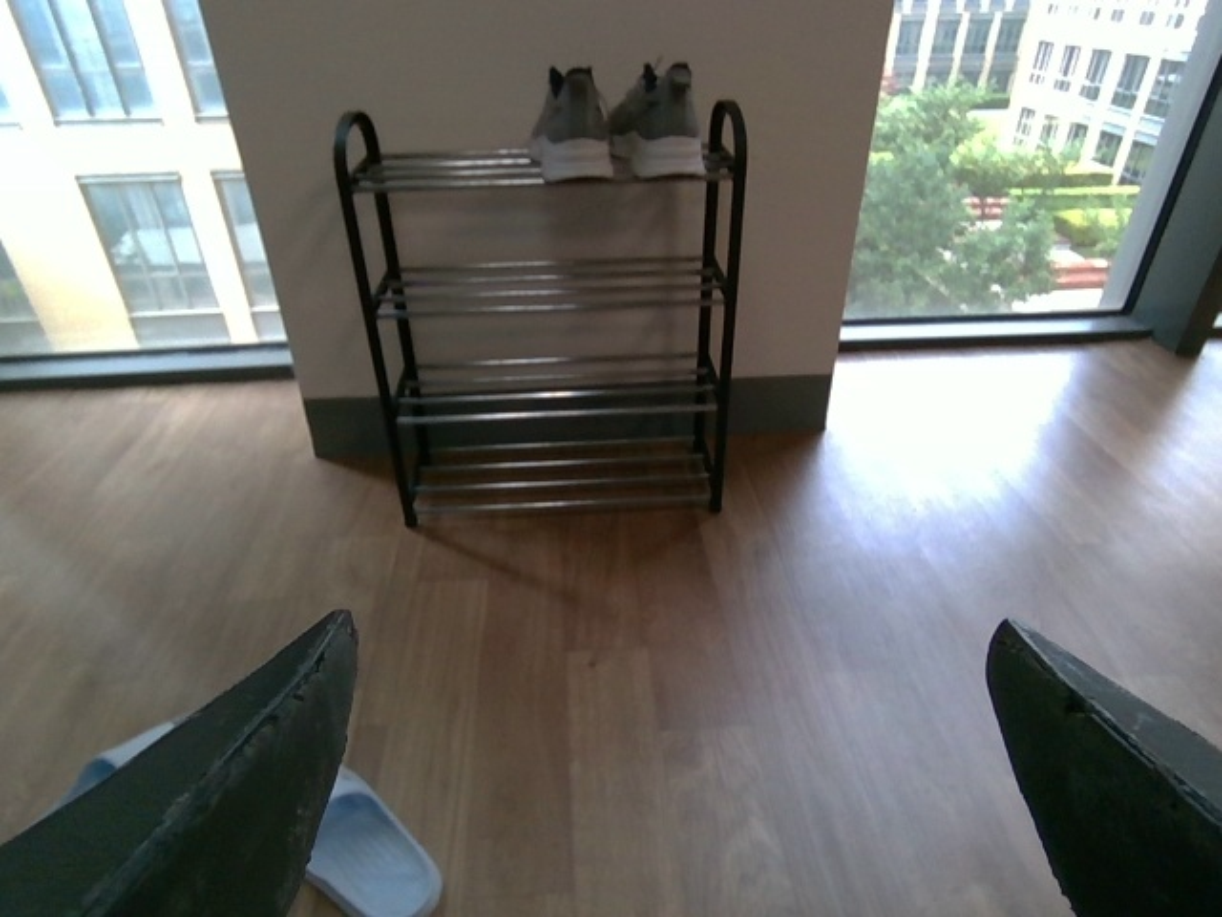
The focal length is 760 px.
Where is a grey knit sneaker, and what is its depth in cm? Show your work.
Position in the image: (569, 128)
Endpoints: (564, 74), (572, 179)
Span in pixels = sqrt((572 - 564)**2 + (179 - 74)**2) = 105 px
Physical span ~ 11.9 cm
Depth = focal length * physical span / span in pixels = 760 * 11.9 / 105 = 86.1 cm
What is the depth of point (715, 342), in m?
1.192
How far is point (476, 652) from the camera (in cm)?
86.2
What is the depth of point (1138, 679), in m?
0.821
